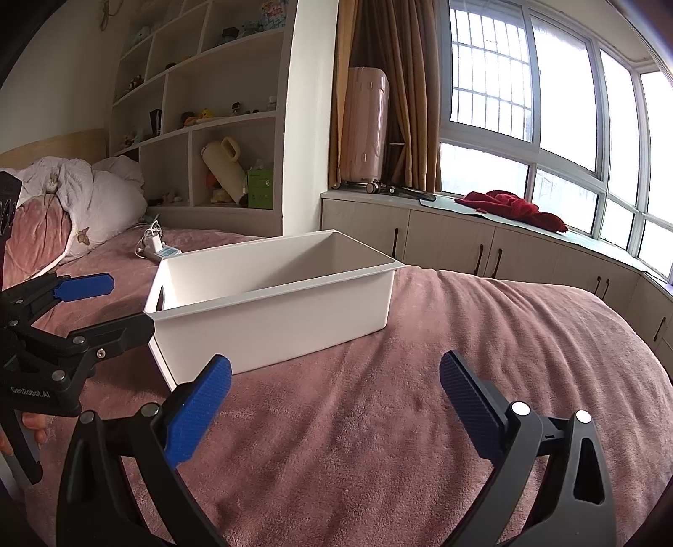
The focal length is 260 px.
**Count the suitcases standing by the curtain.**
There is one suitcase by the curtain.

**Give me the depth of the surface at x=455, y=121.**
~1198 millimetres

**Depth estimate for the bed at pixel x=379, y=421, please.**
~210 millimetres

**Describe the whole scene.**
This is a bedroom with a white open bin resting on a pink blanket, and black gripper parts with blue pads in the foreground. Behind it are white shelves holding small items, a brown curtain and a suitcase. Large windows run along the right side above a row of pale cabinets.

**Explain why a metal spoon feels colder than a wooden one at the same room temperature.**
Metal conducts heat away from your hand faster than wood does.

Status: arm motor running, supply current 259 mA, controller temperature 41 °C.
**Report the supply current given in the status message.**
259 mA

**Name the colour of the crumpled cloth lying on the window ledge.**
The crumpled cloth is red.

